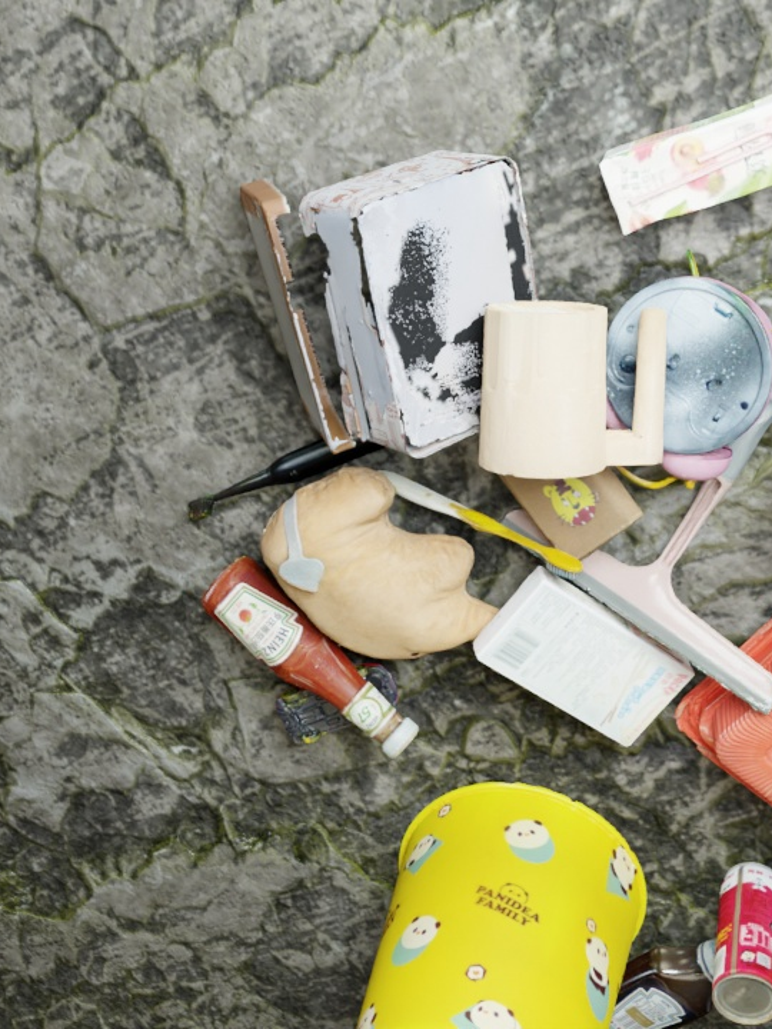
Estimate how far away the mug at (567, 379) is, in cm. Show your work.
Edges: (481, 386), (665, 386)
Actual size ~ 11.9 cm
Apparent size = 665 - 481 = 184 px
Focal length ~ 1310 px
Distance from the camera = focal length * actual size / apparent size = 1310 * 11.9 / 184 = 84.7 cm
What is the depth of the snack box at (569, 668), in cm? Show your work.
Edges: (501, 607), (664, 709)
Actual size ~ 14.9 cm
Apparent size = sqrt((664 - 501)**2 + (709 - 607)**2) = 192 px
Distance from the camera = focal length * actual size / apparent size = 1310 * 14.9 / 192 = 101.7 cm
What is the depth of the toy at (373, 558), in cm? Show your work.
Edges: (294, 494), (471, 641)
Actual size ~ 18.1 cm
Apparent size = sqrt((471 - 294)**2 + (641 - 494)**2) = 230 px
Distance from the camera = focal length * actual size / apparent size = 1310 * 18.1 / 230 = 103.1 cm
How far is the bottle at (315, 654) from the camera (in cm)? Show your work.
Edges: (219, 574), (399, 755)
Actual size ~ 20.9 cm
Apparent size = sqrt((399 - 219)**2 + (755 - 574)**2) = 255 px
Distance from the camera = focal length * actual size / apparent size = 1310 * 20.9 / 255 = 107.4 cm
